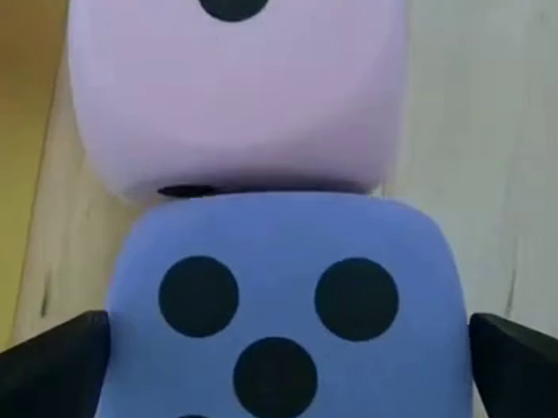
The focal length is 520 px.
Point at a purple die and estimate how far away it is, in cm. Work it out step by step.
Position in the image: (238, 92)
Edges: (70, 79), (406, 79)
Size in pixels = 406 - 70 = 336 px
Actual size ~ 7.8 cm
Distance = focal length * actual size / size in pixels = 520 * 7.8 / 336 = 12.1 cm
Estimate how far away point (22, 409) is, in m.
0.073
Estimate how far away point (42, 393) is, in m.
0.078
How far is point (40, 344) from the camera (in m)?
0.086
